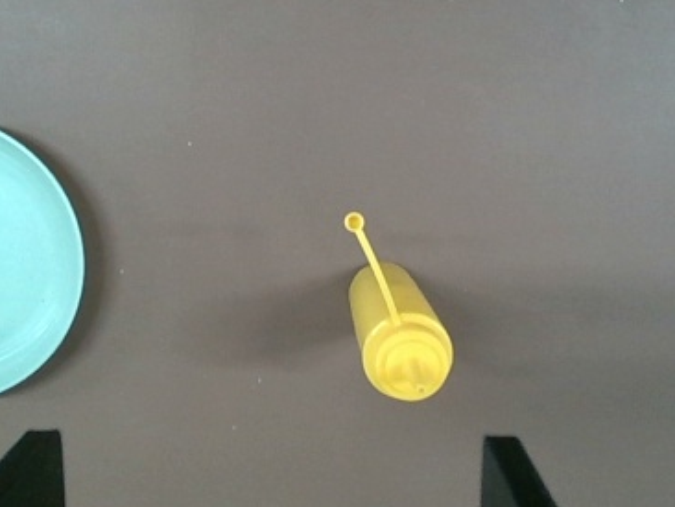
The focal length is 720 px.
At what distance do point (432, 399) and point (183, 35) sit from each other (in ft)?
1.03

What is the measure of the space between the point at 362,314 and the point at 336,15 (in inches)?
8.07

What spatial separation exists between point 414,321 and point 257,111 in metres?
0.20

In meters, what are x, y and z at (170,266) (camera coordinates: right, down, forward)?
(-0.118, 0.008, 0.506)

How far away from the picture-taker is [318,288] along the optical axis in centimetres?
51.3

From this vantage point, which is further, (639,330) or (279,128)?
(639,330)

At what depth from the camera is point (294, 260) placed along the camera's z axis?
20.02 inches

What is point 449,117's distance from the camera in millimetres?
494

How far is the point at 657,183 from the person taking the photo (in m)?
0.51

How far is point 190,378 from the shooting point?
0.52m

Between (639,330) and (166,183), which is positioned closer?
(166,183)

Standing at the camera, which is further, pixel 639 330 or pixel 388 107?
pixel 639 330

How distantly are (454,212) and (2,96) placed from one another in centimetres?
32.5

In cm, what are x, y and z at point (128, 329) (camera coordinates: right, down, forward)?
(-14.9, 5.3, 51.3)

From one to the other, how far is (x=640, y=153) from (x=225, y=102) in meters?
0.29

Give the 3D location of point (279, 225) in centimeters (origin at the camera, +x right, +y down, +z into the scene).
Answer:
(-4.1, -2.0, 50.3)

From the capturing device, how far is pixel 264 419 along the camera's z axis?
20.85 inches

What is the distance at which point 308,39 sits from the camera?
1.575 feet

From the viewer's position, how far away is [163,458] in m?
0.53

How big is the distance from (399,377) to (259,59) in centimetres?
24.1

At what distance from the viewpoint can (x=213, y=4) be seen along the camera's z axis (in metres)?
0.47
